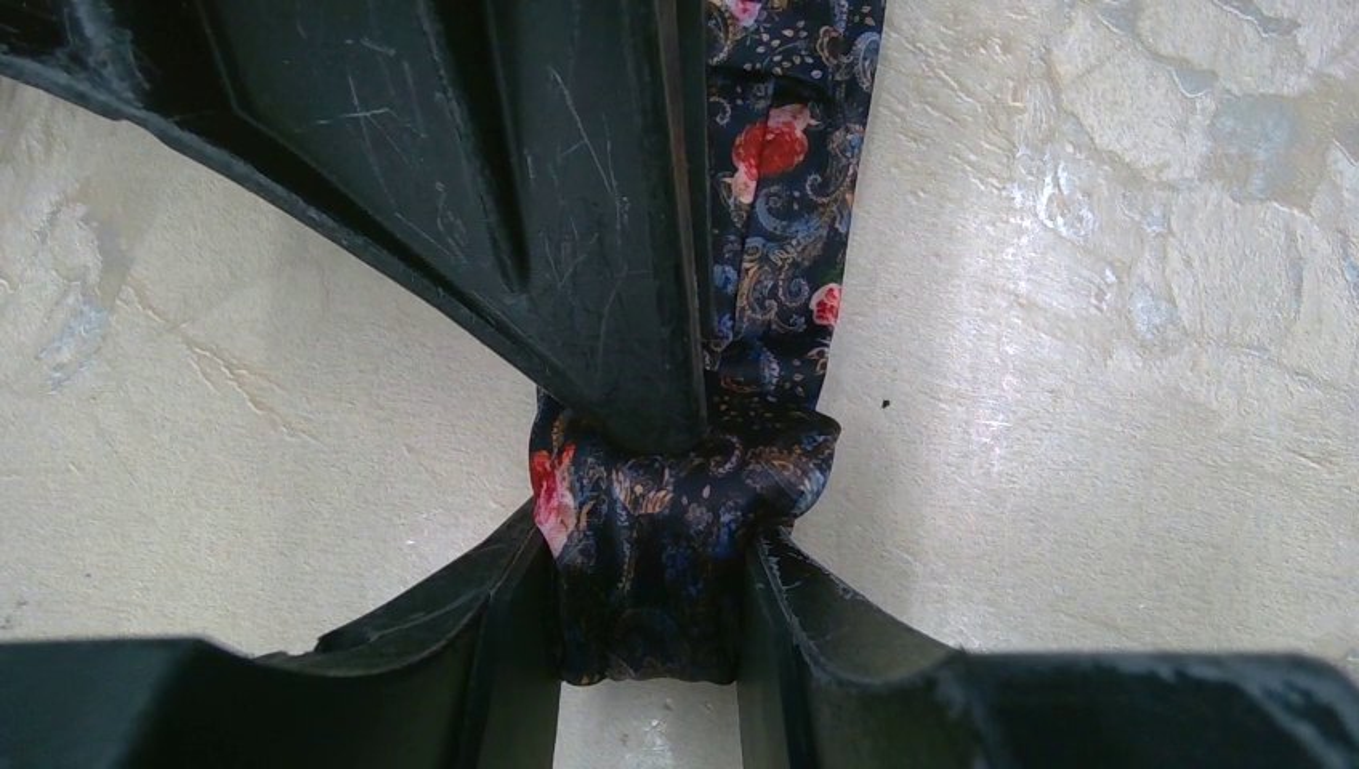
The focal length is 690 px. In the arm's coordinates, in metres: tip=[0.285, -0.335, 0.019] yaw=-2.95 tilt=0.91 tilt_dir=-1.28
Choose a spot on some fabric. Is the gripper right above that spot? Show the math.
Fabric: at (648, 519)
Spot straight below the gripper: (653, 501)
Error right in the picture ≈ 0.004 m
Error up in the picture ≈ 0.000 m
Picture right, in the arm's axes = (cos(yaw), sin(yaw)) = (cos(-2.95), sin(-2.95)) = (-0.982, -0.190)
Picture up, in the arm's axes = (-sin(yaw), cos(yaw)) = (0.190, -0.982)
Move = error right × picture right + error up × picture up = 0.004 × (-0.982, -0.190) + 0.000 × (0.190, -0.982) = (-0.004, -0.001) m
New position = tip + move = (0.285, -0.335) + (-0.004, -0.001) = (0.281, -0.336) m
Distance to move = √((-0.004)² + (-0.001)²) = 0.004 m
Lined up (within 0.02 m)? 0.004 < 0.02, so yes
